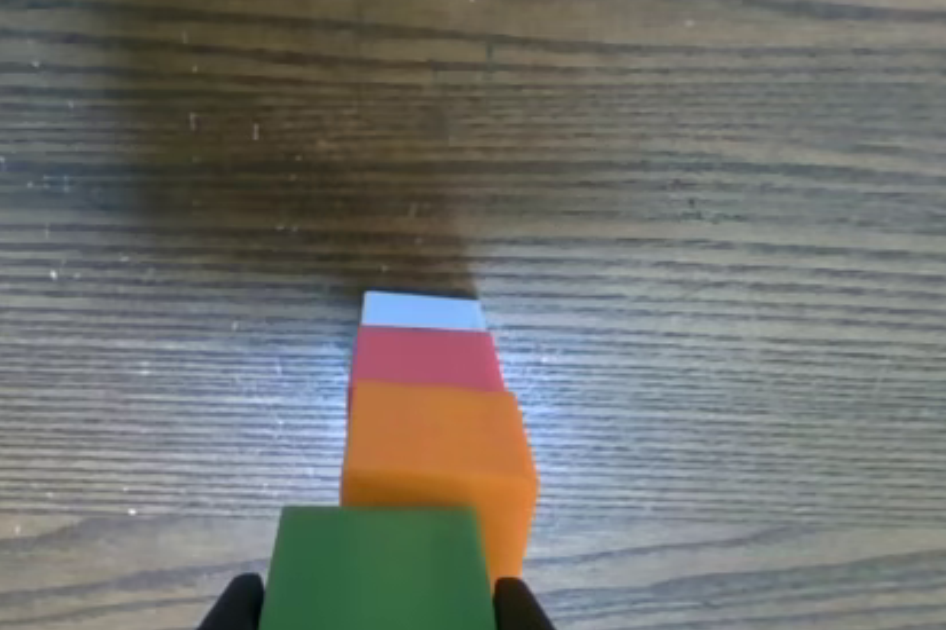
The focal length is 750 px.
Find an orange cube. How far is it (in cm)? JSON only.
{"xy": [438, 454], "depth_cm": 10.8}
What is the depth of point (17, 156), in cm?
15.8
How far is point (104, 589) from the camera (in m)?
0.210
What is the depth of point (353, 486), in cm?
10.7
